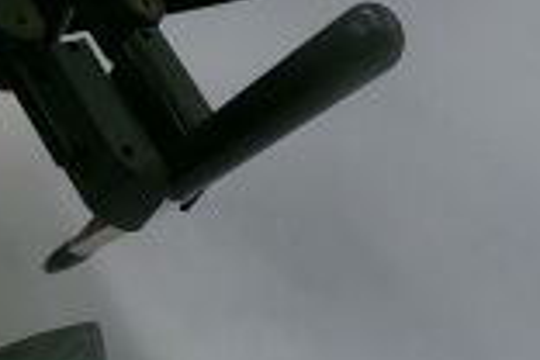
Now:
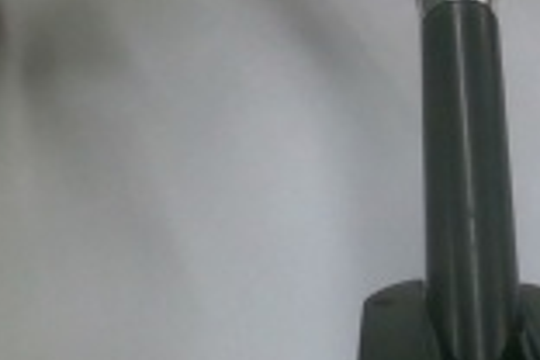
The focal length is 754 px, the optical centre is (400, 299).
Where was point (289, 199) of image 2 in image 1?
out of view
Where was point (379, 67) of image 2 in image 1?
[262, 271]
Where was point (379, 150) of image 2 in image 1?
[271, 343]
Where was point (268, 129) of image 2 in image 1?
[168, 326]
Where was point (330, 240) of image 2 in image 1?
out of view
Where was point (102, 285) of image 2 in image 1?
out of view
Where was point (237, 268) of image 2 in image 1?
out of view
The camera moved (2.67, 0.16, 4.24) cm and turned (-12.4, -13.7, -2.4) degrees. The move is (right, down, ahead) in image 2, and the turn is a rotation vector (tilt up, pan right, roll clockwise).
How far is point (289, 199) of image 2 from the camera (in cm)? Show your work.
In image 1: out of view, so can't triangulate
Depth ≈ 22.8 cm
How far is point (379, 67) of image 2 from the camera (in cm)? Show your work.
In image 1: (262, 271)
Lens distortion: small
Without the rotation = (262, 271) rotated by (12.4, 13.7, 2.4) degrees = (448, 102)
Parallax in x = 448 - 379 = 69 px
Pixels from centre = 448 - 400 = 48 px
Depth = (focal length · move right - pixels from centre · move ahead) / parallax = (754 · 2.67 - 48 · 4.24) / 69 = (2013.18 - 203.52) / 69 = 1809.66 / 69 = 26.2 cm
